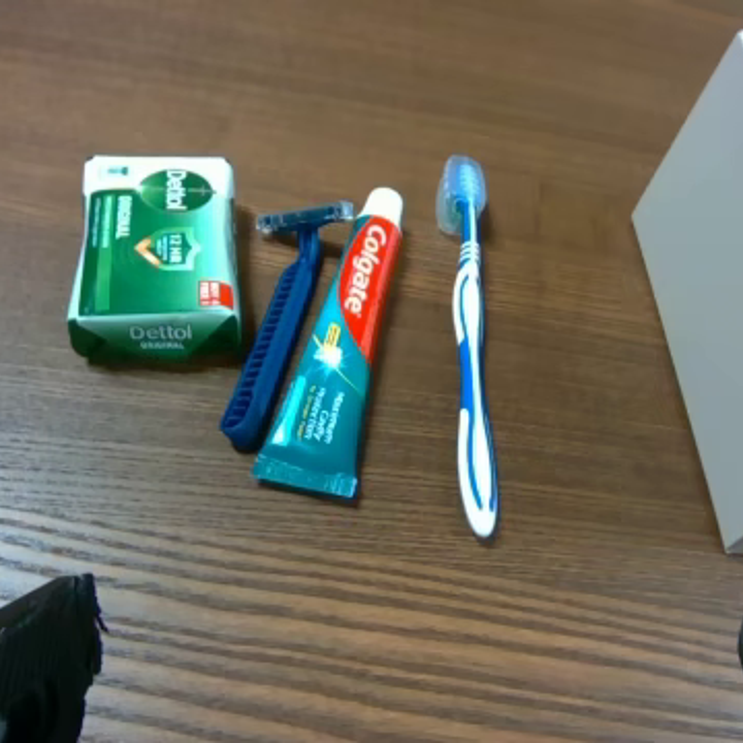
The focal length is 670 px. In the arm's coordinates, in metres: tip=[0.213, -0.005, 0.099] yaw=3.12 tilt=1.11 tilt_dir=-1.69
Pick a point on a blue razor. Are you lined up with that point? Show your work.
Blue razor: pixel (246, 415)
Spot straight below the gripper: (339, 739)
Error right in the image ~ -0.041 m
Error up in the image ~ 0.096 m
Image right, in the arm's axes = (cos(yaw), sin(yaw)) = (cos(3.12), sin(3.12)) = (-1.000, 0.022)
Image up, in the arm's axes = (-sin(yaw), cos(yaw)) = (-0.022, -1.000)
Move = error right * image right + error up * image up = -0.041 * (-1.000, 0.022) + 0.096 * (-0.022, -1.000) = (0.039, -0.097) m
New position = tip + move = (0.213, -0.005) + (0.039, -0.097) = (0.252, -0.102) m
Length of the move = sqrt(0.039**2 + (-0.097)**2) = 0.105 m
Lined up (within 0.02 m)? 0.105 >= 0.02, so no
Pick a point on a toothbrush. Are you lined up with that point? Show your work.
Toothbrush: pixel (461, 192)
Spot straight below the gripper: (339, 739)
Error right in the image ~ 0.034 m
Error up in the image ~ 0.220 m
Image right, in the arm's axes = (cos(yaw), sin(yaw)) = (cos(3.12), sin(3.12)) = (-1.000, 0.022)
Image up, in the arm's axes = (-sin(yaw), cos(yaw)) = (-0.022, -1.000)
Move = error right * image right + error up * image up = 0.034 * (-1.000, 0.022) + 0.220 * (-0.022, -1.000) = (-0.039, -0.219) m
New position = tip + move = (0.213, -0.005) + (-0.039, -0.219) = (0.174, -0.224) m
Length of the move = sqrt((-0.039)**2 + (-0.219)**2) = 0.222 m
Lined up (within 0.02 m)? 0.222 >= 0.02, so no
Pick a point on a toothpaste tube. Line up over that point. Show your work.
Toothpaste tube: pixel (306, 463)
Spot straight below the gripper: (339, 739)
Error right in the image ~ -0.019 m
Error up in the image ~ 0.082 m
Image right, in the arm's axes = (cos(yaw), sin(yaw)) = (cos(3.12), sin(3.12)) = (-1.000, 0.022)
Image up, in the arm's axes = (-sin(yaw), cos(yaw)) = (-0.022, -1.000)
Move = error right * image right + error up * image up = -0.019 * (-1.000, 0.022) + 0.082 * (-0.022, -1.000) = (0.017, -0.082) m
New position = tip + move = (0.213, -0.005) + (0.017, -0.082) = (0.230, -0.087) m
Length of the move = sqrt(0.017**2 + (-0.082)**2) = 0.084 m
Lined up already (within 0.02 m)? 0.084 >= 0.02, so no
